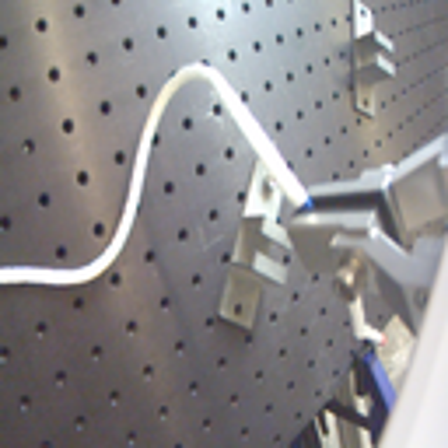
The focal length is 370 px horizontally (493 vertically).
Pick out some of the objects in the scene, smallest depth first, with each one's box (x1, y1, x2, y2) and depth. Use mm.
- silver metal bracket: [217, 161, 290, 329], 232 mm
- silver metal bracket: [354, 0, 396, 116], 317 mm

